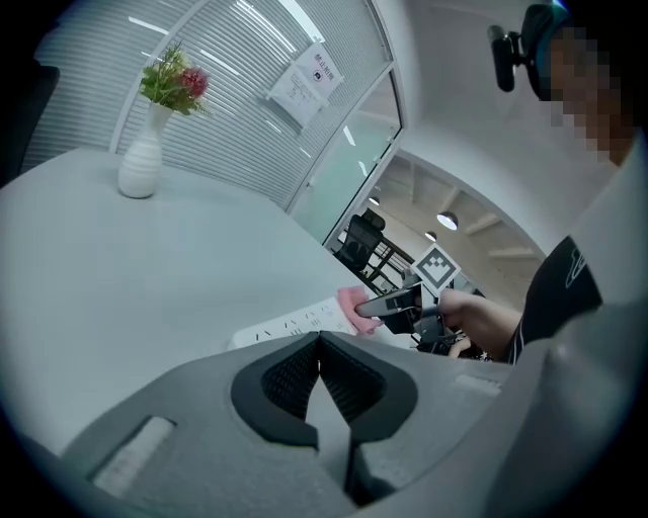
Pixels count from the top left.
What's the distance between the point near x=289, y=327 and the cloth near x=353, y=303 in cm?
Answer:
14.7 cm
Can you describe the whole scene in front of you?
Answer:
Your gripper's dark jaws are at the bottom of the view, over a white table in an office-like room. A white vase with red flowers and greenery stands on the table, and a second gripper holds a pink cloth against a long white object with dark slots. A person wearing a head-mounted device is at the right, and behind the table are a ribbed glass partition with paper signs and a black office chair.
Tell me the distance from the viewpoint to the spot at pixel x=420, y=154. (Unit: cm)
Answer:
164.5 cm
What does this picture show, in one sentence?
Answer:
It shows a white table with a power strip-like white object and a pink cloth held by another gripper, a vase of flowers, and a person at the right, seen past the jaws of your own gripper.
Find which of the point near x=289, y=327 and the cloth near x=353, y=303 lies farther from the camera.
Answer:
the cloth
